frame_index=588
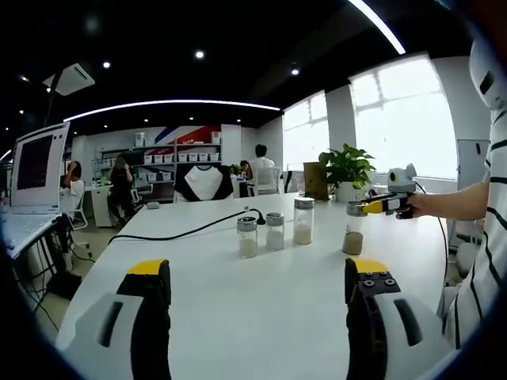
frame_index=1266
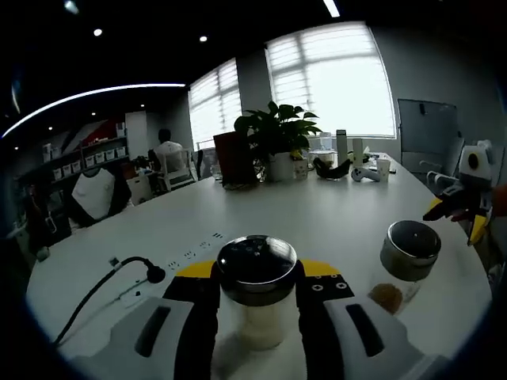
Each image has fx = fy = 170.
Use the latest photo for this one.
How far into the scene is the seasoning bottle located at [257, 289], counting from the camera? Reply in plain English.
The picture puts the seasoning bottle located at [257, 289] at a depth of 8.6 centimetres.
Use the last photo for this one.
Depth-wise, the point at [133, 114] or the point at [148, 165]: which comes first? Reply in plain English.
Of the point at [133, 114] and the point at [148, 165], the camera is closer to the point at [148, 165].
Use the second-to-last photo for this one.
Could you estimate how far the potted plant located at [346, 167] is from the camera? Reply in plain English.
The potted plant located at [346, 167] sits 88.6 centimetres from the camera.
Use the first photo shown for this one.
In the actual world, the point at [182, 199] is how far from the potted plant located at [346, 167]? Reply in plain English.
In the real scene, the point at [182, 199] and the potted plant located at [346, 167] are separated by 115.3 centimetres, point to point.
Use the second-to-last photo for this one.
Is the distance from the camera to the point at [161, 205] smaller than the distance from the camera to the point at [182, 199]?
Yes.
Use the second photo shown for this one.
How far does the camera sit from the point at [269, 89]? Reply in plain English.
The point at [269, 89] sits 231.5 centimetres from the camera.
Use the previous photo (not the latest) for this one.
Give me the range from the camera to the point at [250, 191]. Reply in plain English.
The range from the camera to the point at [250, 191] is 300.6 centimetres.
